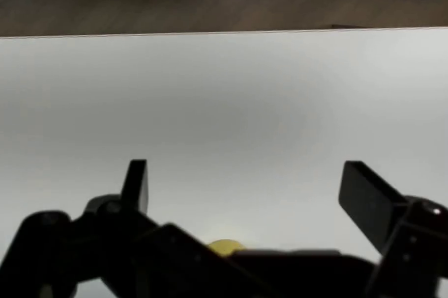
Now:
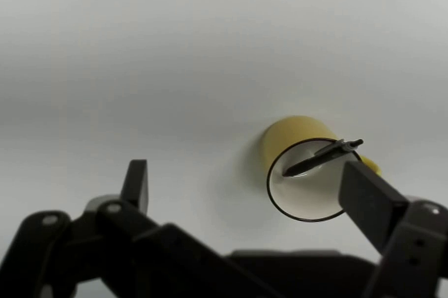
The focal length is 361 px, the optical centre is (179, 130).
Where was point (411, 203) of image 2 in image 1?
on the gripper
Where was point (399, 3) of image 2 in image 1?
[288, 163]
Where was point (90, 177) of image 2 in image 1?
hidden
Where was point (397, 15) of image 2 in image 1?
[287, 171]
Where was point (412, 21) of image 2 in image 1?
[298, 174]
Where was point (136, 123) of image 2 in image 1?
hidden
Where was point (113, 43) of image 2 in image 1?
[78, 193]
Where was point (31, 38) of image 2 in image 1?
[10, 190]
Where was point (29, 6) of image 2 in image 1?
[10, 168]
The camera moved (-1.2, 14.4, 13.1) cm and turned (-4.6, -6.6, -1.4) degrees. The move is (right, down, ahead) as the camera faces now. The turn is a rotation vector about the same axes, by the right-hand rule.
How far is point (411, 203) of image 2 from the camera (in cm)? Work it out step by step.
Same point in image 1: it moves with the camera, so can't triangulate
Depth: about 12.0 cm
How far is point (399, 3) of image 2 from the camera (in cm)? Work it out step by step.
Same point in image 1: (288, 163)
Lens distortion: small
Without the rotation = (288, 163) rotated by (4.6, 6.6, 1.4) degrees = (334, 138)
Shift in y = 138 - 3 = 135 px
Pixels from centre = 138 - 130 = 8 px
Depth = (focal length * move down - pixels from centre * move ahead) / shift = (361 * 14.4 - 8 * 13.1) / 135 = (5198.4 - 104.8) / 135 = 5093.6 / 135 = 37.7 cm
